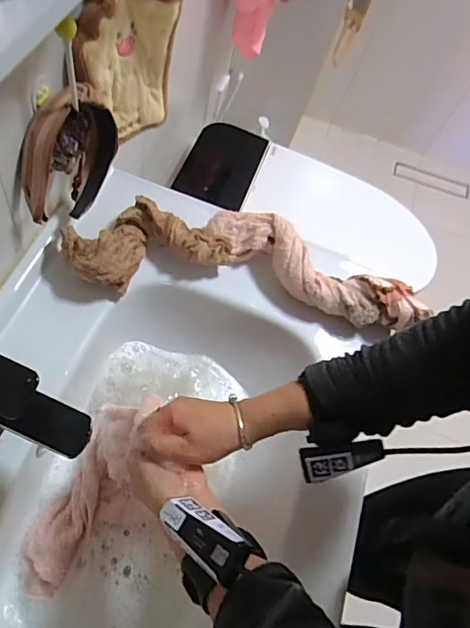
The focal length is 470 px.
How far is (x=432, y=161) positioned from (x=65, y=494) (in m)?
2.002

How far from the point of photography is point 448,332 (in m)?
0.421

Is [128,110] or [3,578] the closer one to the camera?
[3,578]

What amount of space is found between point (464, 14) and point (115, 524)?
1854mm

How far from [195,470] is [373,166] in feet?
6.110

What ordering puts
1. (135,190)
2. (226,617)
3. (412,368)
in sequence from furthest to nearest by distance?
(135,190) → (412,368) → (226,617)

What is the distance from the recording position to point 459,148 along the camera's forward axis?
6.704 feet

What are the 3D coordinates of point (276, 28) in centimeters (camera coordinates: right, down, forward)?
(11.7, -98.8, 159.6)

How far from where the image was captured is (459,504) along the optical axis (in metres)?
0.473

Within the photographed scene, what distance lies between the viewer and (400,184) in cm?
208.9

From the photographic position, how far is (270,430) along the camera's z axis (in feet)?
1.512

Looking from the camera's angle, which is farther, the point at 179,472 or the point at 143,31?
the point at 143,31

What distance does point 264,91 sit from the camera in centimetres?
186.2

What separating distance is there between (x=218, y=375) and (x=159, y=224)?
0.223 m

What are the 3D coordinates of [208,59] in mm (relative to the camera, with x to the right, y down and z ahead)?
(-95, -739, 1309)

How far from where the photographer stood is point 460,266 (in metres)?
1.969

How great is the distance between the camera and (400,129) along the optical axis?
1989 millimetres

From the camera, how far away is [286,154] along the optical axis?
4.326 feet

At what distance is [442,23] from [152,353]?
1.616m

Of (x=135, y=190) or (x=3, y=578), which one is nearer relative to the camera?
(x=3, y=578)

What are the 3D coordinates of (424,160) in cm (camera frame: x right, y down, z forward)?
(73.6, -65.1, 207.1)

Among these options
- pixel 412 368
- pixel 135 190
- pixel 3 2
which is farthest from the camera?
pixel 135 190

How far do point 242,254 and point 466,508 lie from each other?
14.38 inches
